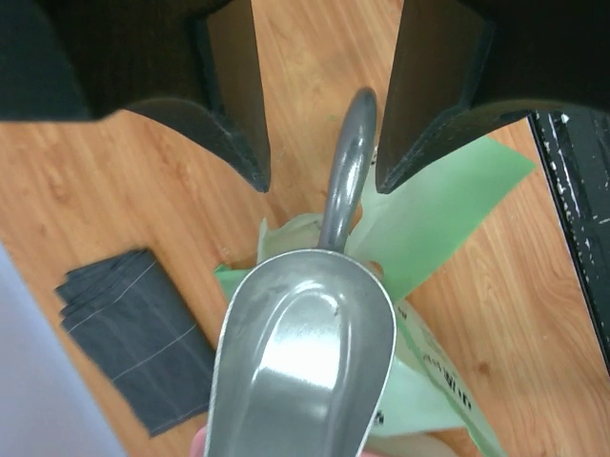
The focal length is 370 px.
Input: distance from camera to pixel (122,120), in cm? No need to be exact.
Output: 45 centimetres
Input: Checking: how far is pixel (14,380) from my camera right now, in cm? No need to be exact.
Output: 54 centimetres
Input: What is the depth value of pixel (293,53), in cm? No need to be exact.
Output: 37 centimetres
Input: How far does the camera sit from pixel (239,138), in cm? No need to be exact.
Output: 9 centimetres
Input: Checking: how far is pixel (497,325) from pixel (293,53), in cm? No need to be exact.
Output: 36 centimetres
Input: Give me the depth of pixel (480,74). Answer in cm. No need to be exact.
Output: 6 centimetres
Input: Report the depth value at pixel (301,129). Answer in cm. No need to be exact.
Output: 39 centimetres
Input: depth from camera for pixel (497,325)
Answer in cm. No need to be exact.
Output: 40 centimetres
